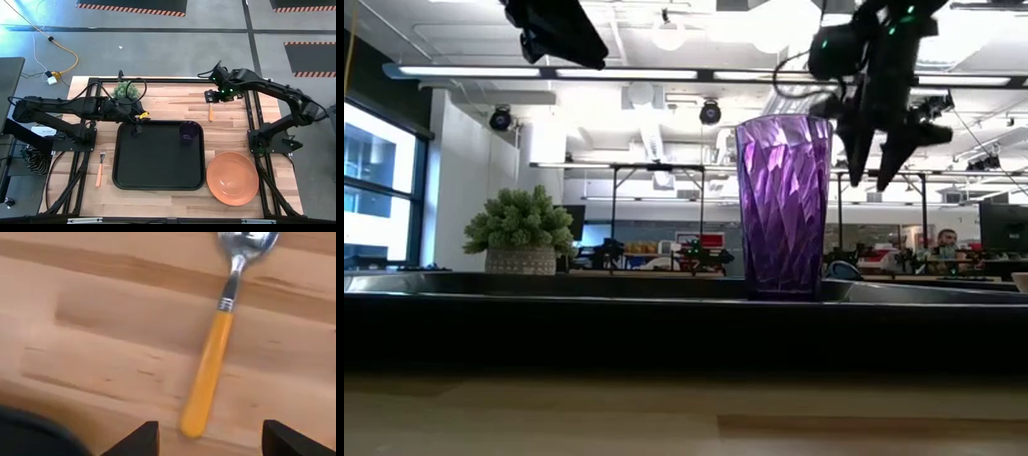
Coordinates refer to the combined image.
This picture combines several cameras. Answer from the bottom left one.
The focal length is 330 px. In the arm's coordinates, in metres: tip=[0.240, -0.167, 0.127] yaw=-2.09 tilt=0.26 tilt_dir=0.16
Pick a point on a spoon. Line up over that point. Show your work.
Spoon: at (230, 305)
Where the gripper would land: (229, 373)
Offset right in the image ≈ 0.000 m
Offset up in the image ≈ 0.049 m
Image right, in the arm's axes = (cos(yaw), sin(yaw)) = (cos(-2.09), sin(-2.09)) = (-0.496, -0.868)
Image up, in the arm's axes = (-sin(yaw), cos(yaw)) = (0.868, -0.496)
Move = offset right · image right + offset up · image up = 0.000 · (-0.496, -0.868) + 0.049 · (0.868, -0.496) = (0.043, -0.024) m
Target = tip + move = (0.240, -0.167) + (0.043, -0.024) = (0.283, -0.191) m
Distance to move = √(0.043² + (-0.024)²) = 0.049 m
Already lined up (within 0.02 m)? 0.049 ≥ 0.02, so no
